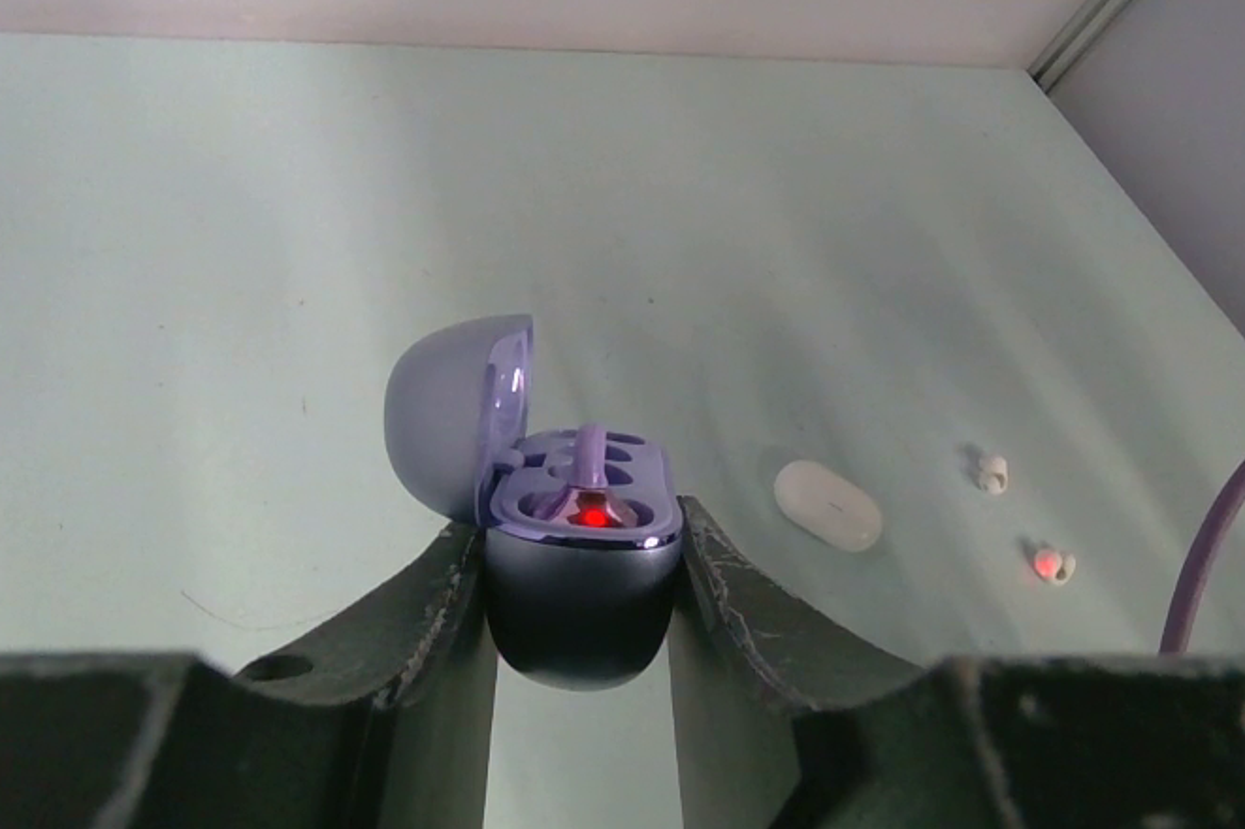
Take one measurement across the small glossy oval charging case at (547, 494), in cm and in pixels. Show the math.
Real size ≈ 5.5 cm
Endpoints: (451, 326), (647, 666)
Size in pixels = √((647 - 451)² + (666 - 326)²) = 392 px
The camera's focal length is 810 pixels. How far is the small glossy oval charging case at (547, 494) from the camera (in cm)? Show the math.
Depth = focal length · real size / size in pixels = 810 · 5.5 / 392 = 11.4 cm
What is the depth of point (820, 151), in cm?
68.0
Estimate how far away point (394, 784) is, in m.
0.067
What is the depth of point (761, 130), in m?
0.670
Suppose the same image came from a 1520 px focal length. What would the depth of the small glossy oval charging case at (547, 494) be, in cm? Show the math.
Depth = focal length · real size / size in pixels = 1520 · 5.5 / 392 = 21.3 cm
